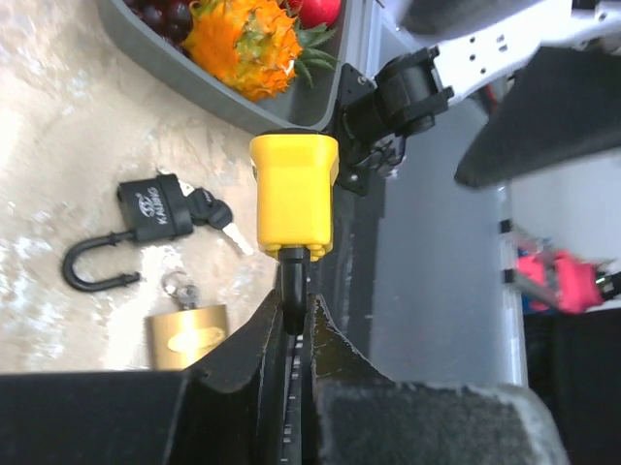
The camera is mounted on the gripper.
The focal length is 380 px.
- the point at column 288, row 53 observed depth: 36 centimeters
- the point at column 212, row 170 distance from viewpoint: 38 centimeters
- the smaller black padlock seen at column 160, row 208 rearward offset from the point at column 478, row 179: 16 centimeters
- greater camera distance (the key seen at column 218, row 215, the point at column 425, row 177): The point at column 425, row 177
